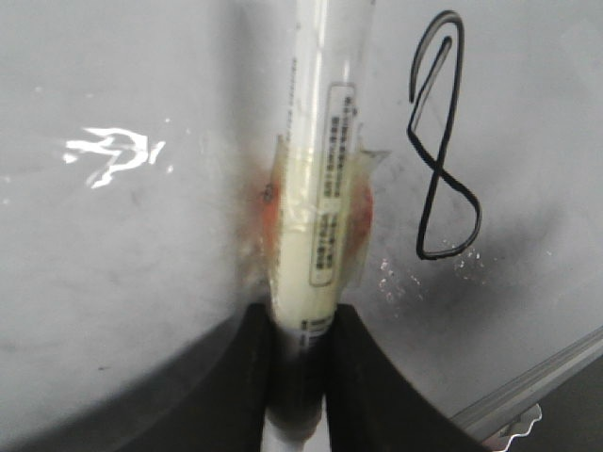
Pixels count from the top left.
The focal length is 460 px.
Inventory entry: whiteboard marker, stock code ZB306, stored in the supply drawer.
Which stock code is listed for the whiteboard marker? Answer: The stock code listed for the whiteboard marker is ZB306.
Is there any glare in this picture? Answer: Yes, there are bright white reflections on the shiny grey surface at the left.
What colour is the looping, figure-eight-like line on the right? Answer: Black
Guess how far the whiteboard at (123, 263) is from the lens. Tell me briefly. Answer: Roughly 0.10 meters from the viewpoint.
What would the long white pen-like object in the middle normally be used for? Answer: Writing or drawing
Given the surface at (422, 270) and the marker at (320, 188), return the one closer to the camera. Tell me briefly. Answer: The marker at (320, 188) sits closer.
